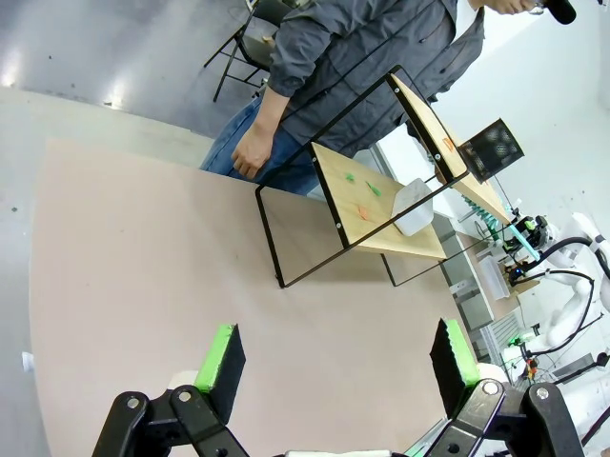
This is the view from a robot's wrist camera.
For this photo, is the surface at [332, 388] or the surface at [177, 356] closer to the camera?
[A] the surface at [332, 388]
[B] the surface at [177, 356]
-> B
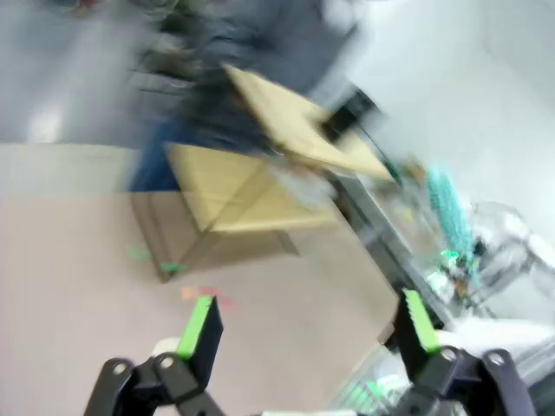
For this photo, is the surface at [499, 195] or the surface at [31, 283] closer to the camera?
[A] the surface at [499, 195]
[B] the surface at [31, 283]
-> B
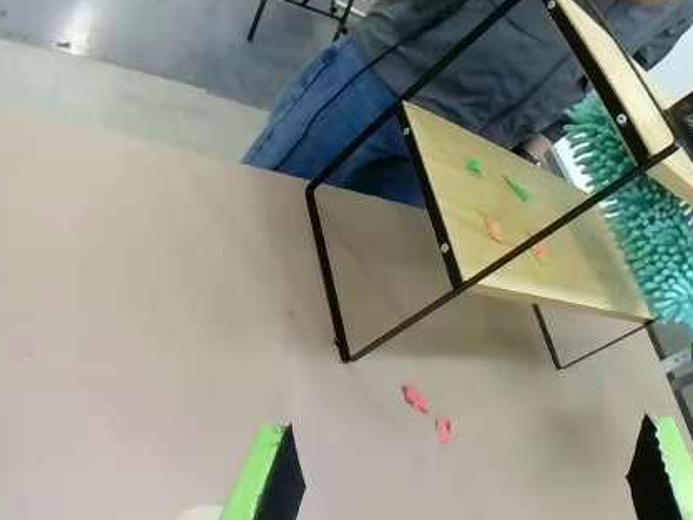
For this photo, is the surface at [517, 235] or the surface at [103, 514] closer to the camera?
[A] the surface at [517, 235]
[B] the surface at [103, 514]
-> B
